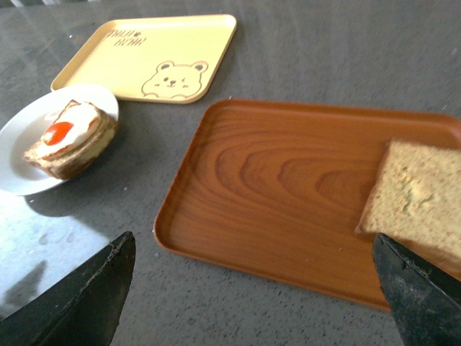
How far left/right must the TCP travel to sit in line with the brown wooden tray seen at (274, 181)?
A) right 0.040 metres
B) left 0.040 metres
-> A) right 0.040 metres
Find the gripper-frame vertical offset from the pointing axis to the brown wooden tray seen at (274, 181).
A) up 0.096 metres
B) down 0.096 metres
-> B) down 0.096 metres
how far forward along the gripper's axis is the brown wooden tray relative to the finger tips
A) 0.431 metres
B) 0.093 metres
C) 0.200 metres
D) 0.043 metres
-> C) 0.200 metres
